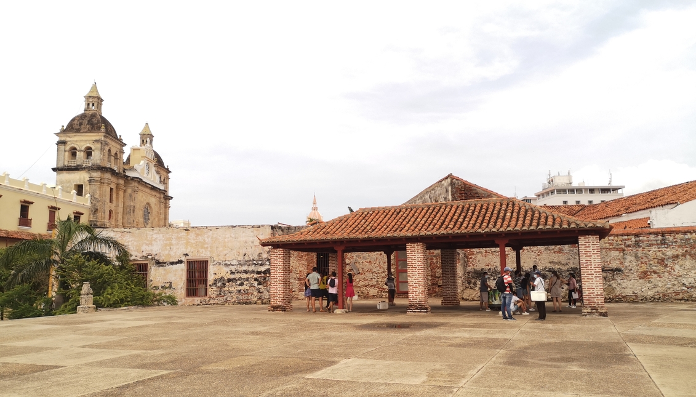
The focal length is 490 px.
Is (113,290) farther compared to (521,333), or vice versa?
(113,290)

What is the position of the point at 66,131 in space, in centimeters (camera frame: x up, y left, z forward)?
(623, 2610, 4522)

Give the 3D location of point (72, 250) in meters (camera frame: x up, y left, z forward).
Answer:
(-2.19, 11.51, 20.39)

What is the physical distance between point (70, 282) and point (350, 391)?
60.1 feet

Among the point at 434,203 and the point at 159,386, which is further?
the point at 434,203

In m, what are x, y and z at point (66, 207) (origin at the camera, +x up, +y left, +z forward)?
(-0.72, 23.43, 40.59)

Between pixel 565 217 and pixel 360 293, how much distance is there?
12.9 meters

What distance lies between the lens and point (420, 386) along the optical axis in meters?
5.45

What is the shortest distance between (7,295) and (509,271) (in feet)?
65.1

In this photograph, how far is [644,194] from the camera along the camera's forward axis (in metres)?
27.4

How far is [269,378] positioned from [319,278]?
11188mm

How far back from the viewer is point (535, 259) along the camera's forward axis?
21297mm

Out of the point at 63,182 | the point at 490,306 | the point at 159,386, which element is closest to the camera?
the point at 159,386

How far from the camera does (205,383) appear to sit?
229 inches

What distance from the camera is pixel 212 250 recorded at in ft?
74.4

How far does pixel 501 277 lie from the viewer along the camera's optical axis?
502 inches

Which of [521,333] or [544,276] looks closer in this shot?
[521,333]

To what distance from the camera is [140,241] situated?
23.3m

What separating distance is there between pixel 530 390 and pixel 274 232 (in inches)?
733

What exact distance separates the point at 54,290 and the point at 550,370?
21.4 m

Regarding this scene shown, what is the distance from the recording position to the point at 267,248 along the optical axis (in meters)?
22.4

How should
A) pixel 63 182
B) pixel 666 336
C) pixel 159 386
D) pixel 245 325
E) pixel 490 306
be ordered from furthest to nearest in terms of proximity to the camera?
pixel 63 182, pixel 490 306, pixel 245 325, pixel 666 336, pixel 159 386

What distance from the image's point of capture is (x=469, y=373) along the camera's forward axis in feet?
20.0
